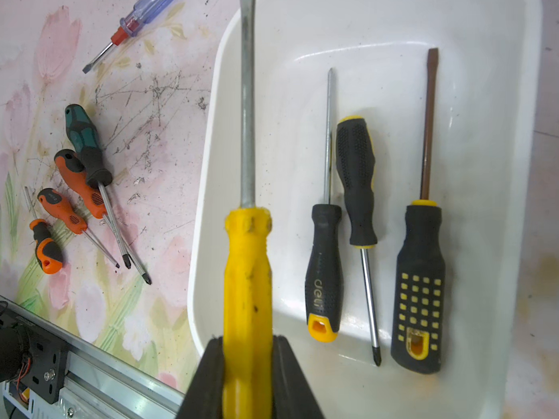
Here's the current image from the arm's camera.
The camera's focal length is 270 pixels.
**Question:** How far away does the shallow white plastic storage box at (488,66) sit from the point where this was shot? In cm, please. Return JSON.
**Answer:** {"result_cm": 16.3}

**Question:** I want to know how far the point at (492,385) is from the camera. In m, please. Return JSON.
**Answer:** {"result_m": 0.128}

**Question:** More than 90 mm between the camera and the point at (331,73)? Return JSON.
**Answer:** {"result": true}

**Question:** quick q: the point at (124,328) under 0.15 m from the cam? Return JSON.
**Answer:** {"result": false}

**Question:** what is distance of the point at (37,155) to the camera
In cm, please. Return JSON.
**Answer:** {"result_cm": 36.4}

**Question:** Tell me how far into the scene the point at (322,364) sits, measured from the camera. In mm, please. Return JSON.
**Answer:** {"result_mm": 195}

